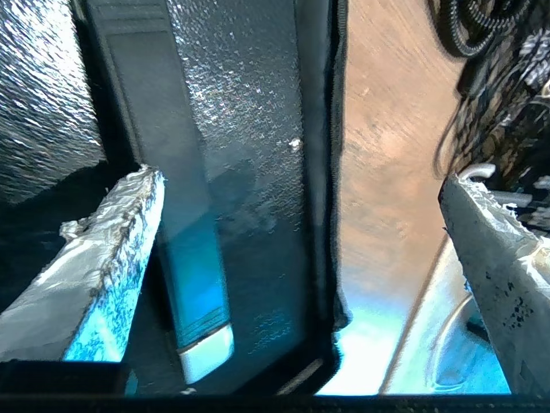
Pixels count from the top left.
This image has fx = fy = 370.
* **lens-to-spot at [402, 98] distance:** 50 centimeters.
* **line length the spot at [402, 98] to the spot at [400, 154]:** 8 centimeters.
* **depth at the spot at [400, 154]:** 52 centimeters.
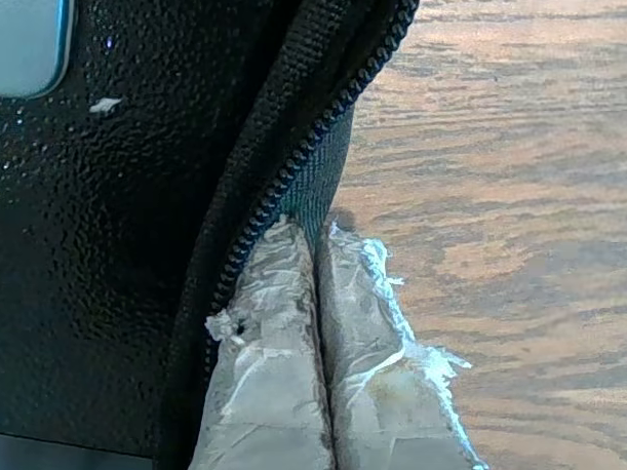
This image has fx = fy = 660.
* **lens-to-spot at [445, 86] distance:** 26 centimeters.
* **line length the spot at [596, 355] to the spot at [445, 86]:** 15 centimeters.
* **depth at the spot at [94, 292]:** 26 centimeters.
